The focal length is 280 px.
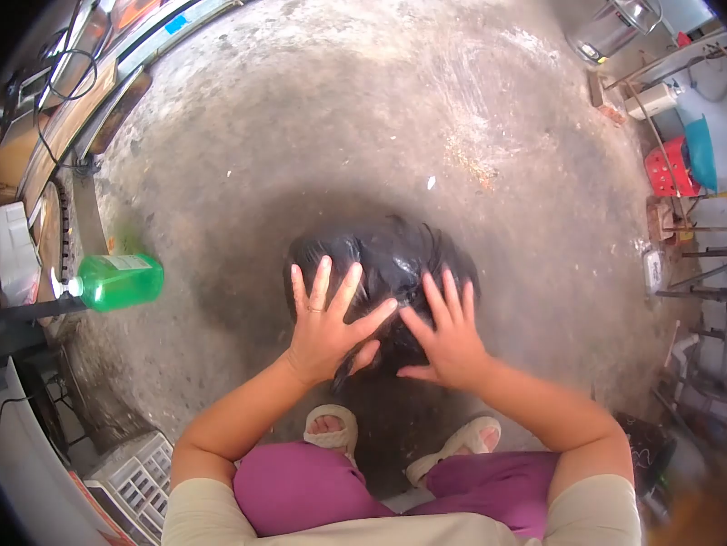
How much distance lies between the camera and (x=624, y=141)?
496 millimetres

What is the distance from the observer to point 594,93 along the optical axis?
0.47 m

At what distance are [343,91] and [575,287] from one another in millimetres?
698

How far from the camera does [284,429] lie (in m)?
0.55

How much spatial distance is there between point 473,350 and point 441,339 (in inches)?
1.73

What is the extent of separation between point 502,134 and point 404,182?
0.26 meters

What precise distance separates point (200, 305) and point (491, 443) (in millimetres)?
716

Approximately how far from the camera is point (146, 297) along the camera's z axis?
0.52 meters

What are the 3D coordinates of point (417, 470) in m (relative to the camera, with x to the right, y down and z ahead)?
(0.119, 0.455, 0.524)

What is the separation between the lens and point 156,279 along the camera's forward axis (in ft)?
1.68

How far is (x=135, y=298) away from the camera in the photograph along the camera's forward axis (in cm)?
51.7

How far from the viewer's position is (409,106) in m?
0.51

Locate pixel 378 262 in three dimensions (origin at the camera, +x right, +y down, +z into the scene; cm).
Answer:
(1.6, -1.1, 29.7)

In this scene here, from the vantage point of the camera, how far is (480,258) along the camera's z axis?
531 mm

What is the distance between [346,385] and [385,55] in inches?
29.15

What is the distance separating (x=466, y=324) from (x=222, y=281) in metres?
0.47

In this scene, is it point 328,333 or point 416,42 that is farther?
point 416,42

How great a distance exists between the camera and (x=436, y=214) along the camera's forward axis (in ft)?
1.71

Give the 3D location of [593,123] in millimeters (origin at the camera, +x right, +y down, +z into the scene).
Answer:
(627, -435, 496)

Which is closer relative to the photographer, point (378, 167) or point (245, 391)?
point (245, 391)

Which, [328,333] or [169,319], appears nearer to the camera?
[328,333]
